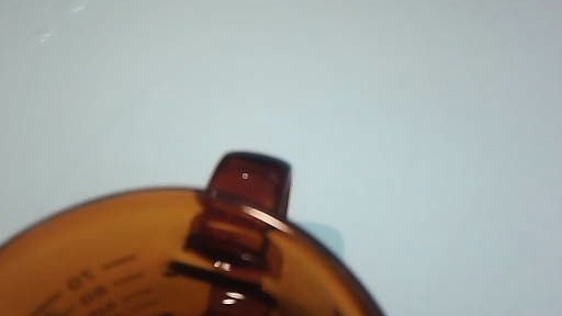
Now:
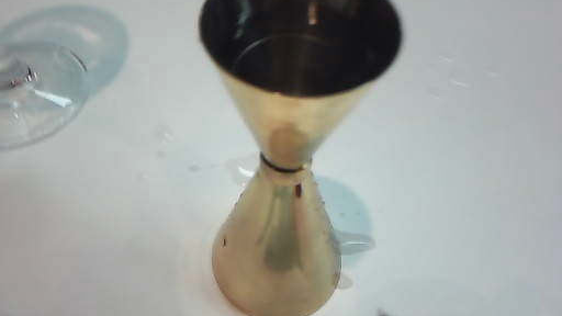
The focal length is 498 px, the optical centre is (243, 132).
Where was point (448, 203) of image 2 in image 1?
[42, 150]
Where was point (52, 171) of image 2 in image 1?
out of view
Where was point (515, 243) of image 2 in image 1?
[116, 162]
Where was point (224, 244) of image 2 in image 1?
out of view
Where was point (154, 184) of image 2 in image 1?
out of view
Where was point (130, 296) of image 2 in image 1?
out of view
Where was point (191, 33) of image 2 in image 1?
out of view
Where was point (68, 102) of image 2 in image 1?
out of view
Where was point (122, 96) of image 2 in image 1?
out of view
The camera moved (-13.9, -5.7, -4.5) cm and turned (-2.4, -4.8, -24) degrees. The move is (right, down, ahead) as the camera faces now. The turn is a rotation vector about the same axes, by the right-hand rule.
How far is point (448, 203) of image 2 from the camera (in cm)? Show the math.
Same point in image 1: (42, 150)
Lens distortion: small
Without the rotation = (42, 150) rotated by (2.4, 4.8, 24) degrees = (101, 57)
Parallax in x = 101 - 448 = -347 px
Pixels from centre = 101 - 243 = -142 px
Depth = (focal length · move right - pixels from centre · move ahead) / parallax = (498 · (-13.9) - (-142) · (-4.5)) / (-347) = (-6922.2 - 639) / (-347) = -7561.2 / (-347) = 21.8 cm
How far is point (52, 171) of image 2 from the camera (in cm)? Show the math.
Same point in image 1: out of view, so can't triangulate
Estimated depth ≈ 23.1 cm
